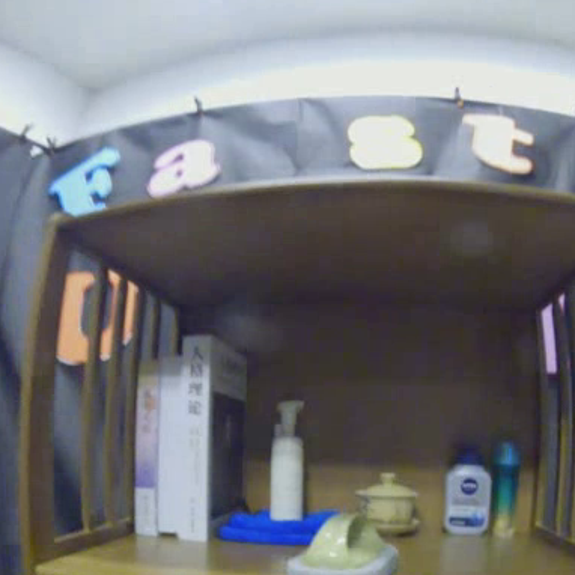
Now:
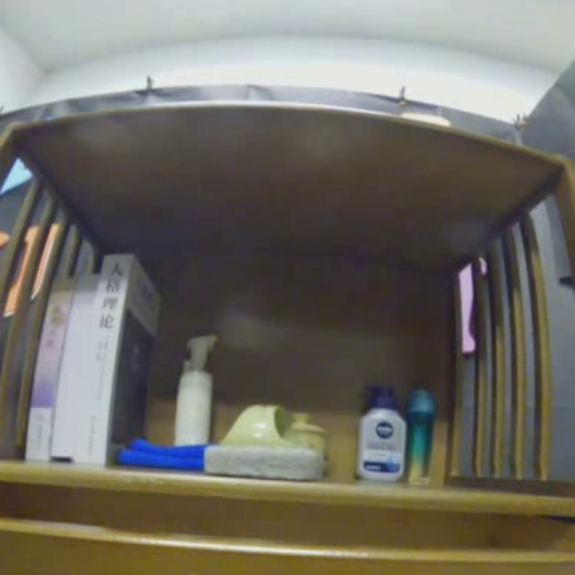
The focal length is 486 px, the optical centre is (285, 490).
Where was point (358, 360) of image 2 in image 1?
[446, 407]
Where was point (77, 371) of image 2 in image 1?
[173, 455]
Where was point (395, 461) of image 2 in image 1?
[479, 516]
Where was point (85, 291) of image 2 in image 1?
[170, 375]
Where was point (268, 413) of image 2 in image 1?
[343, 525]
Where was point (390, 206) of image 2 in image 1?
[461, 261]
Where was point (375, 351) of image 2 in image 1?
[462, 397]
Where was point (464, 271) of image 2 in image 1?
[546, 311]
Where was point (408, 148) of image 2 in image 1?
[470, 210]
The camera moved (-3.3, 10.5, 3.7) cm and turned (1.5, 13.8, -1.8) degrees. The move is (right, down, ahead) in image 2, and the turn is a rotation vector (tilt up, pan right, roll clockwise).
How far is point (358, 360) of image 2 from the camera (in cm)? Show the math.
Same point in image 1: (446, 407)
Lens distortion: too large to triangulate
Depth by eye ≈ 64.4 cm
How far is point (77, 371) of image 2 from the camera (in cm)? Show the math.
Same point in image 1: (173, 455)
Lens distortion: too large to triangulate
Depth by eye ≈ 47.2 cm
